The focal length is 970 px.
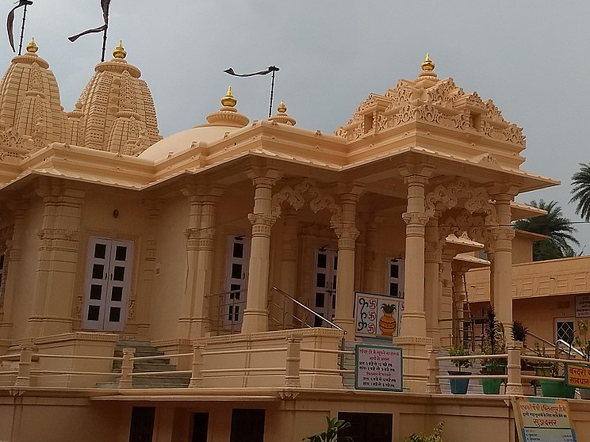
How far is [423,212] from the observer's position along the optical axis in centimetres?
1694

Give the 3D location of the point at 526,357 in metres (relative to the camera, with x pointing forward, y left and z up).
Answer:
(13.46, -3.25, -1.92)

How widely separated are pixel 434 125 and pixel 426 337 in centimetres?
373

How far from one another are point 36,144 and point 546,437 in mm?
16574

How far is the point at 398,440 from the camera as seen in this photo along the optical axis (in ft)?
46.4

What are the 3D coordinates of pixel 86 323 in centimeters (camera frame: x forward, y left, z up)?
(2107, 439, -216)

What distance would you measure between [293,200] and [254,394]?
595cm

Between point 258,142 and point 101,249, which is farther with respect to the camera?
point 101,249

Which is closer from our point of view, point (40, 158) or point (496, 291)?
point (496, 291)

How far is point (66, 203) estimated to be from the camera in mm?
21149

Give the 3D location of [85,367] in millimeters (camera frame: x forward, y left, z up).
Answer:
(17772, 3712, -2611)

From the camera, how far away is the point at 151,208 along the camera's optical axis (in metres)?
22.1

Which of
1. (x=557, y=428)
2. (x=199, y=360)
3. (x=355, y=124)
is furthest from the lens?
(x=355, y=124)

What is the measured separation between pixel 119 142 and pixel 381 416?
1544 cm

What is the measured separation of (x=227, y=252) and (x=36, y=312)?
4156 millimetres

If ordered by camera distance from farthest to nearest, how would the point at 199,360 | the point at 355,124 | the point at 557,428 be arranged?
the point at 355,124
the point at 199,360
the point at 557,428

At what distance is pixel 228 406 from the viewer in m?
14.5

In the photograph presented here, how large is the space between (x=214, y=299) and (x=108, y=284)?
2.85 m

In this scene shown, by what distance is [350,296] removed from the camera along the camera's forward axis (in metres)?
18.7

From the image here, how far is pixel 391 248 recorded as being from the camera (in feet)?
69.1

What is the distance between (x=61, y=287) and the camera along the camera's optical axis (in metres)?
20.9

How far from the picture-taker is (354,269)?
2023 cm

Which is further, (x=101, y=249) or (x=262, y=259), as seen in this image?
(x=101, y=249)
